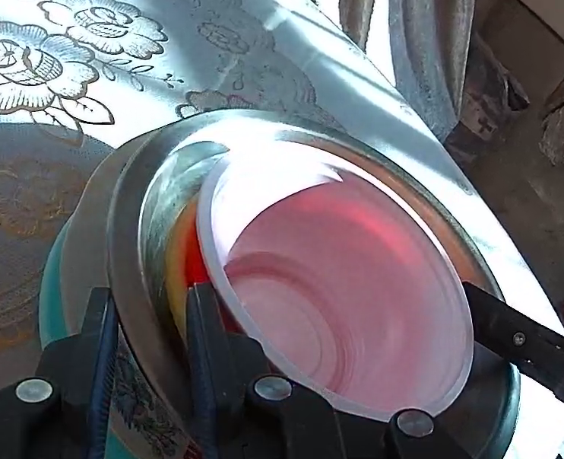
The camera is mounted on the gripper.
Tell me the distance between the camera and the surface at column 67, row 71. (Unit: mm)
Roughly 285 mm.

Does the camera see the surface at column 391, row 18 from a shorter distance than the surface at column 20, row 83?
No.

Find the distance between the surface at column 212, row 328 and the surface at column 506, row 97. (Unit: mm)
Roughly 2142 mm.

What's the range from the camera to the surface at column 506, row 97 in mm?
Roughly 1876 mm.

Which one is closer up, the surface at column 212, row 328 or the surface at column 483, row 59?
The surface at column 212, row 328.

Say the depth of the surface at column 489, row 404. (Unit: mm)
Roughly 155 mm.

Find the distance between the surface at column 483, row 59 and the surface at column 489, row 404. (Unit: mm)
Roughly 2106 mm.

